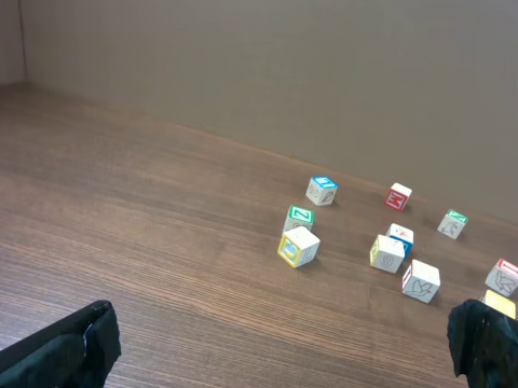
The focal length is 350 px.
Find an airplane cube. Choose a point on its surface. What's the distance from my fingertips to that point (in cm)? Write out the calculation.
Where the fingertips would meet: pixel (287, 318), depth: about 9.5 cm
Airplane cube: pixel (422, 275), depth: about 37.5 cm
Forward = object depth - fingertip depth = 37.5 - 9.5 = 28.0 cm
Right of the fingertips: about 14.2 cm
Down from the fingertips: about 5.3 cm
Total distance = sqrt(forward^2 + right^2 + down^2) = sqrt(28.0^2 + 14.2^2 + 5.3^2) = 31.8 cm
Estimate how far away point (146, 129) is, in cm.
58.2
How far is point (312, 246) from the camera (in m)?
0.374
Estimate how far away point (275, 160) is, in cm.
60.5
